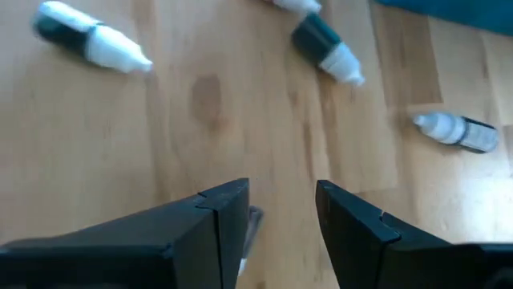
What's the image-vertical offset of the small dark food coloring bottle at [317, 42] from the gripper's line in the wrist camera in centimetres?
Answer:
5.8 centimetres up.
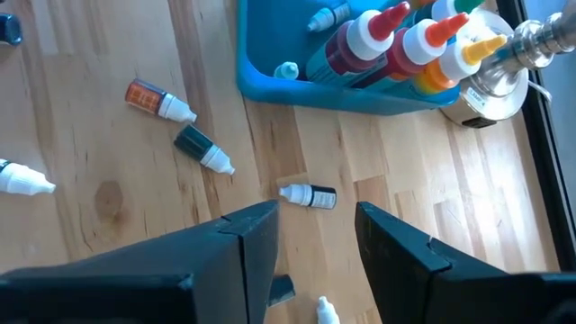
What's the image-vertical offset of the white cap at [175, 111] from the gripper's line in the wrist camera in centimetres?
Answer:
1.6 centimetres up.
